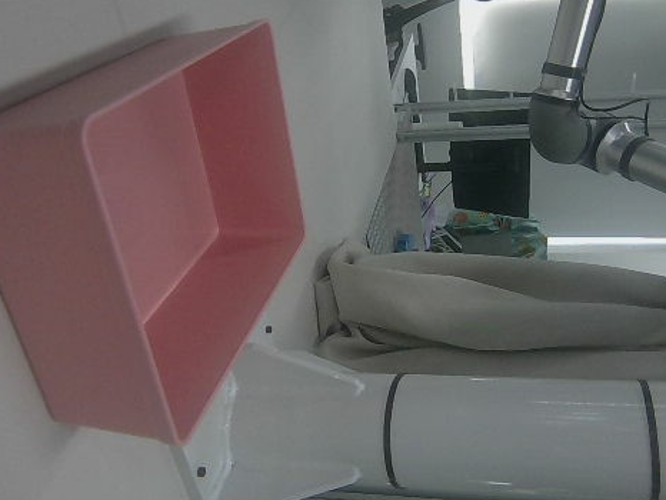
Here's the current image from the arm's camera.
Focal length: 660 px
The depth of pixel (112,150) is 561 millimetres.
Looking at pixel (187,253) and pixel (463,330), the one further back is pixel (463,330).
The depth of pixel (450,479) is 689 millimetres.
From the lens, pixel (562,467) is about 647 millimetres away.
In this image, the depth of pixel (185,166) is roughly 679 millimetres.
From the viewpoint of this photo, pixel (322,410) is 722 millimetres away.
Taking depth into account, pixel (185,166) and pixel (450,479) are 422 millimetres apart.
